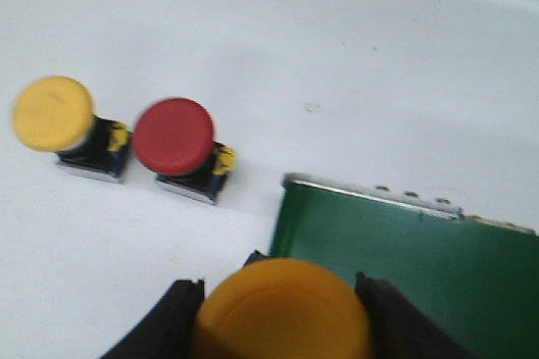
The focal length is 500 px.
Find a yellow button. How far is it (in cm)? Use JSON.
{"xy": [53, 109], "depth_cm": 23.9}
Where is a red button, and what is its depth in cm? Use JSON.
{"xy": [173, 132], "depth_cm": 23.5}
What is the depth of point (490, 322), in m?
0.21
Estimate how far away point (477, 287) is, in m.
0.22
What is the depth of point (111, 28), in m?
0.33
